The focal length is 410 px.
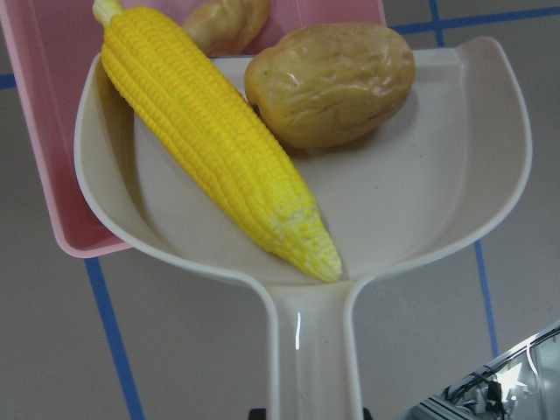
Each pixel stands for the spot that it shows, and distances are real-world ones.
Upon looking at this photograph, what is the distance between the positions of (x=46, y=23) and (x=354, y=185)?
0.820 ft

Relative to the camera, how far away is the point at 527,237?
52.2cm

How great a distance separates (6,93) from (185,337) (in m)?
0.230

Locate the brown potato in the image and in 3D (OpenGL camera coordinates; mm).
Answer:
(332, 83), at (25, 62, -196)

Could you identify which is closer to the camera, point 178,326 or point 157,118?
point 157,118

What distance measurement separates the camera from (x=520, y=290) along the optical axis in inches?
20.47

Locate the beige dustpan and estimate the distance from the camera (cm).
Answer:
[420, 202], 20.7 cm

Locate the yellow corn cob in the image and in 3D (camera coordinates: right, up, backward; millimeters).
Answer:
(210, 140), at (-32, 33, -185)

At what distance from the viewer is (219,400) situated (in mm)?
358

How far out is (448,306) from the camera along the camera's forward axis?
473mm

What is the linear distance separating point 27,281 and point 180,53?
21.0 centimetres

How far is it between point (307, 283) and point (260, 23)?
237 millimetres

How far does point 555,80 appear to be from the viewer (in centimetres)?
53.8

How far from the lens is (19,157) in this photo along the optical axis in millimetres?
294

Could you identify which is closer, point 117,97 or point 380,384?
point 117,97

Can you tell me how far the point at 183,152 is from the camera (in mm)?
192

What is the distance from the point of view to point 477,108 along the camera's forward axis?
0.741 ft

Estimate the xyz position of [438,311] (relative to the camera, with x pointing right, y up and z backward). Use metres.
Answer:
(0.182, -0.114, -0.467)

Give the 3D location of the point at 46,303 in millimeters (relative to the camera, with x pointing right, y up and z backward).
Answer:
(-174, -67, -302)

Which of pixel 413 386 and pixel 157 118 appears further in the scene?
pixel 413 386
